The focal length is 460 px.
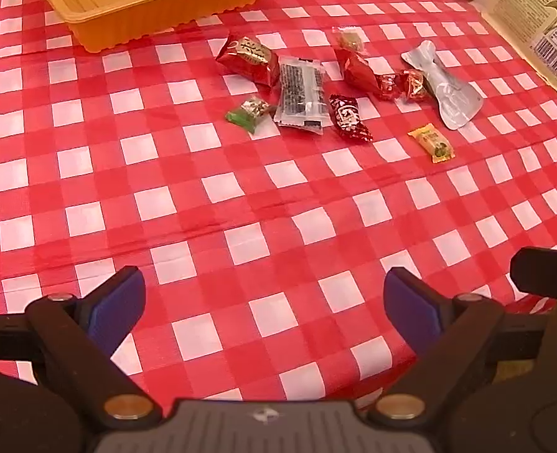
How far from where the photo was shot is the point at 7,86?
14.47 inches

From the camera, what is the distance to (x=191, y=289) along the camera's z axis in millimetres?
317

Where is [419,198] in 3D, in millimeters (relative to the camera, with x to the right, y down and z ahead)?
(122, -22, 391)

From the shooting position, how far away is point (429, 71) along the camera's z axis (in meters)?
0.472

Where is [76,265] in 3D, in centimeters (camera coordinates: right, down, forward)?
(-14.0, 3.0, 30.3)

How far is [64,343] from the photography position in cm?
7.9

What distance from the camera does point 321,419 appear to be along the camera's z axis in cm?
6.3

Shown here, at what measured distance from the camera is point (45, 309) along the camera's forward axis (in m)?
0.092

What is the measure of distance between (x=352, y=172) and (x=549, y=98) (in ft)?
1.136

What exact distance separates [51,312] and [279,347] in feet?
0.761

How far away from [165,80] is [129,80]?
34 millimetres

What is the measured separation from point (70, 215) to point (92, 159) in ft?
0.178

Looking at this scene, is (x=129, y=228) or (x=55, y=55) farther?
(x=55, y=55)

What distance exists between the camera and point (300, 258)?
1.129ft

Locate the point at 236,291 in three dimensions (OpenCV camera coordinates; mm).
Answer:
(-29, 46, 323)

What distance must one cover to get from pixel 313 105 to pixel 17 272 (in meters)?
0.280

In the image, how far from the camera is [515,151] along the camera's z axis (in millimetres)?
449

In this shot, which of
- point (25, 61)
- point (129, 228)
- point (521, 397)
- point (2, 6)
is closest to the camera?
point (521, 397)

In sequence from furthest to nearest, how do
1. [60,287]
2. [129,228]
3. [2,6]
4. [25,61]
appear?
1. [2,6]
2. [25,61]
3. [129,228]
4. [60,287]

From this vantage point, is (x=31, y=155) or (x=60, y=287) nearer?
(x=60, y=287)

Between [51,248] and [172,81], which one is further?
[172,81]

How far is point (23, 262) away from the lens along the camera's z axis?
11.59 inches

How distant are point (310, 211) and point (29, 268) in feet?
0.704
